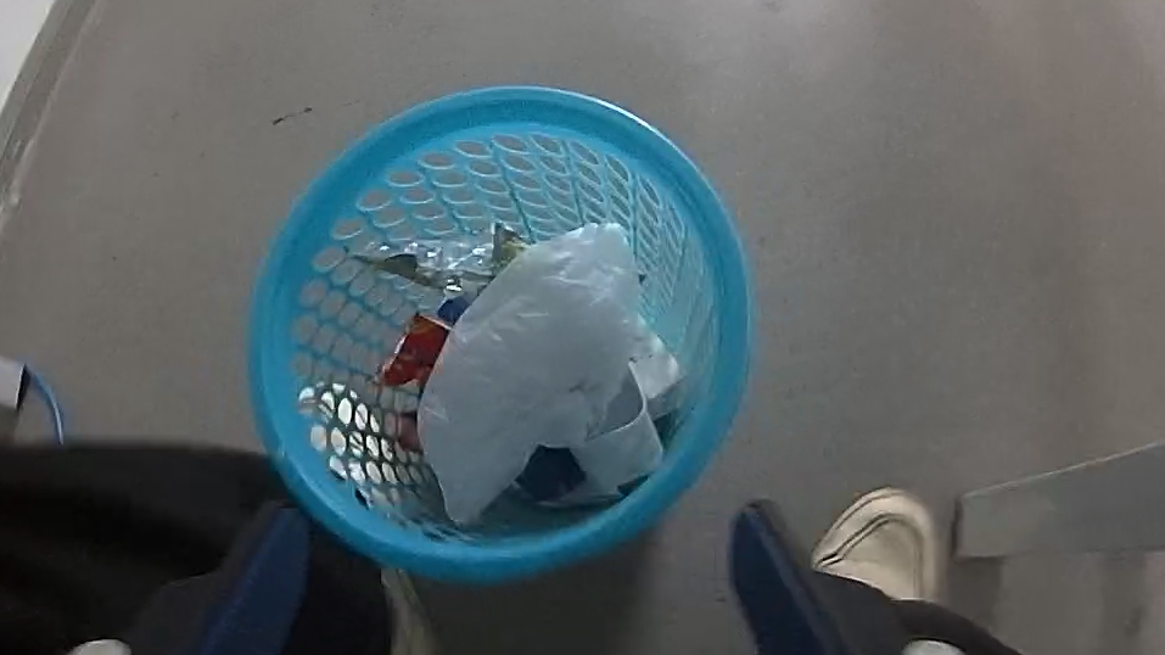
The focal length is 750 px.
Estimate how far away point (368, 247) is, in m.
0.448
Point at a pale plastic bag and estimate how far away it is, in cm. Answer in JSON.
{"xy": [531, 365], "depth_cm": 40.1}
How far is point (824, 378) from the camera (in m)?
0.538
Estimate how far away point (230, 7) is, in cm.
80.9
